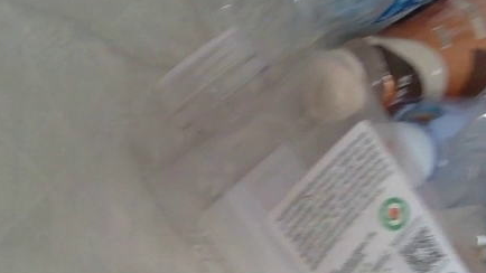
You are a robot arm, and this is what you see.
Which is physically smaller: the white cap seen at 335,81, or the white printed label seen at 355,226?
the white cap
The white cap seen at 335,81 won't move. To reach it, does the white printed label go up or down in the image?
up
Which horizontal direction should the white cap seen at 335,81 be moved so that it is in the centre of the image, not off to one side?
left
